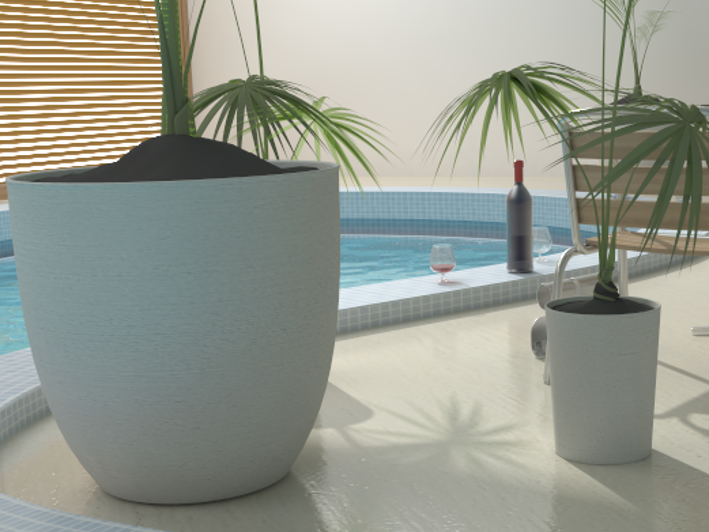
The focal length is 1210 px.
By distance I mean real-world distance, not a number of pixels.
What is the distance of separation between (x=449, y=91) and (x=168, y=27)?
8.84 metres

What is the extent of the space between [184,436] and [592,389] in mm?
844

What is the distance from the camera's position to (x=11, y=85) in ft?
34.8

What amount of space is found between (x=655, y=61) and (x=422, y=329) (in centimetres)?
684

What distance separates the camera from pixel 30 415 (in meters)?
3.05

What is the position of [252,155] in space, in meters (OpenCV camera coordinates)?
(-0.20, -0.22, 2.41)

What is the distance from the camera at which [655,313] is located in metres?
2.49

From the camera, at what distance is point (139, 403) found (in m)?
2.24

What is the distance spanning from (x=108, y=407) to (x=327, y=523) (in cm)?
46

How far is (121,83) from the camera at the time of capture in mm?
11881

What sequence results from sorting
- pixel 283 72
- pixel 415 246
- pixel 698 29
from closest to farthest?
pixel 415 246 < pixel 698 29 < pixel 283 72

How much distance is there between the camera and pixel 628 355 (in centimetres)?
246

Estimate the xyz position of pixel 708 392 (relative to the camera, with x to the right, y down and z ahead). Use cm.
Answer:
(91, 33, 307)

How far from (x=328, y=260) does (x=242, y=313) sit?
0.24 m

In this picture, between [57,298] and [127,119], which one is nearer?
[57,298]

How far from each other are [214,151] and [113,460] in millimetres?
626

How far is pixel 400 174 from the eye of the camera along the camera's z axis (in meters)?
11.5

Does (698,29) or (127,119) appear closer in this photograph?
(698,29)

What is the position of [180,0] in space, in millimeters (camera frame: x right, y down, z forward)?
(-1729, -2643, 12232)

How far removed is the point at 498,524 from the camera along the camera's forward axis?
2.19m

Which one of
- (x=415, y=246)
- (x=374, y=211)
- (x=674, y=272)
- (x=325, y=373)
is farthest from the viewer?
(x=374, y=211)

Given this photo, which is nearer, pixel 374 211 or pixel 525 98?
pixel 525 98

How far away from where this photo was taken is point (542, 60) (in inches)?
419
